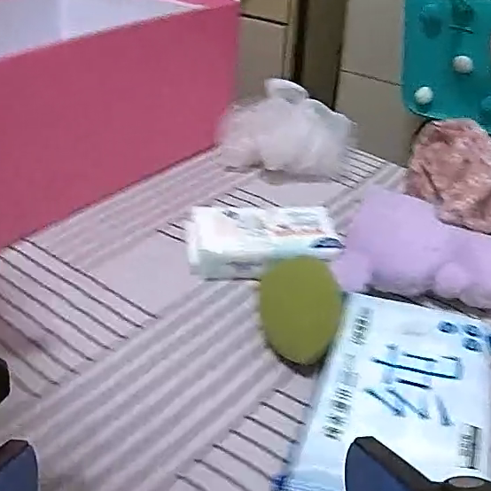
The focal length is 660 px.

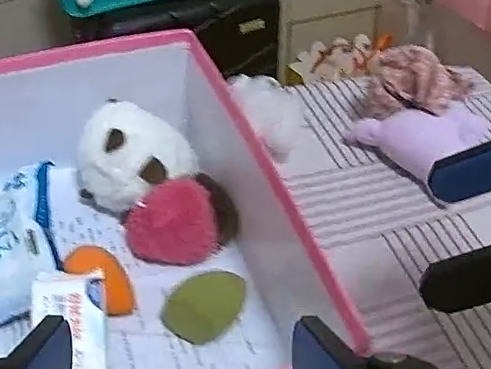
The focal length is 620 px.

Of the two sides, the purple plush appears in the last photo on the right.
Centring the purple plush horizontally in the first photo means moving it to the left.
